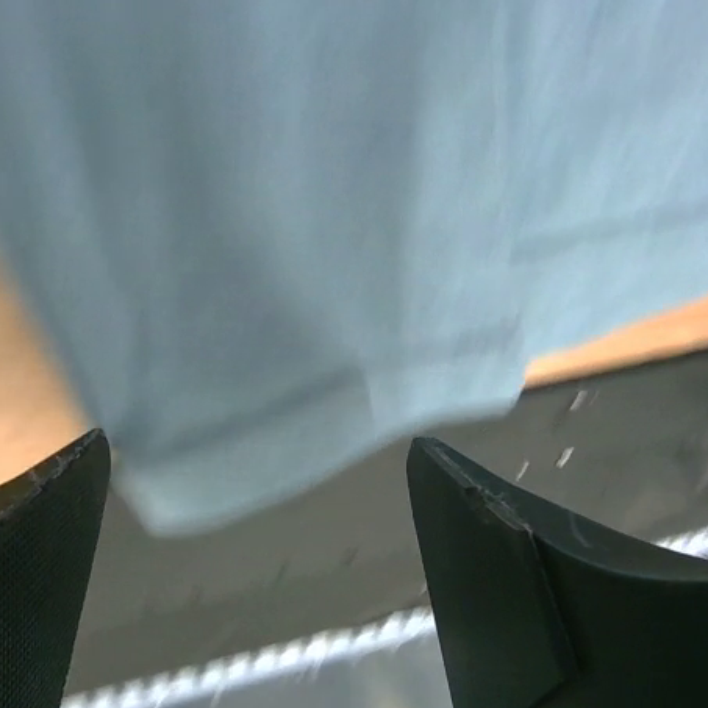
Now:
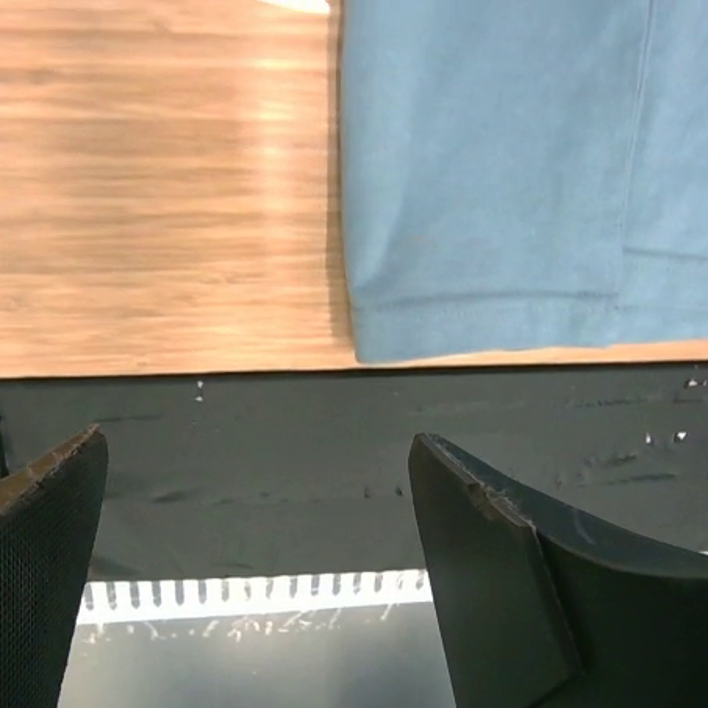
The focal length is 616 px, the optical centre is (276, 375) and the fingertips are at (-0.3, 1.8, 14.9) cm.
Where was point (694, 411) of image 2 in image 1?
[580, 428]
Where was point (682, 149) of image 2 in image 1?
[580, 81]
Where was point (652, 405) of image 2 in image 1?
[528, 432]
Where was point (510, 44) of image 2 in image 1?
out of view
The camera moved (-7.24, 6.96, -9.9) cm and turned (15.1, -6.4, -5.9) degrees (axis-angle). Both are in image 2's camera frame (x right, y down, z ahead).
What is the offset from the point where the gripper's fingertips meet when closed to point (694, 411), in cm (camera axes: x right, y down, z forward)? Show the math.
Match in image 1: (580, 428)
Lens distortion: small
With the camera's turn undone = (580, 428) rotated by (-15.1, 6.4, 5.9) degrees = (680, 650)
Parallax in y = 650 - 411 = 239 px
Pixels from centre = 650 - 375 = 275 px
Depth = (focal length * move down - pixels from centre * move ahead) / parallax = (616 * 6.96 - 275 * (-9.9)) / 239 = (4287.36 - (-2722.5)) / 239 = 7009.86 / 239 = 29.3 cm
Right of the camera ≈ 20.2 cm
Down from the camera ≈ 1.8 cm
Offset = (right, down, depth) - fingertips = (20.2, 1.8, 29.3) - (-0.3, 1.8, 14.9) = (20.5, 0.0, 14.4) cm
If I closed now, would that point be between the fingertips? no
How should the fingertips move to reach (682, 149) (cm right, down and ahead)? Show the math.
Match in image 1: (580, 81)
Lens distortion: small
With the camera's turn undone = (580, 81) rotated by (-15.1, 6.4, 5.9) degrees = (663, 284)
Parallax in y = 284 - 149 = 135 px
Pixels from centre = 284 - 375 = -91 px
Depth = (focal length * move down - pixels from centre * move ahead) / parallax = (616 * 6.96 - (-91) * (-9.9)) / 135 = (4287.36 - 900.9) / 135 = 3386.46 / 135 = 25.1 cm
Right of the camera ≈ 16.8 cm
Down from the camera ≈ -9.4 cm
Offset = (right, down, depth) - fingertips = (16.8, -9.4, 25.1) - (-0.3, 1.8, 14.9) = (17.1, -11.2, 10.2) cm
If I closed now, would that point be between the fingertips? no
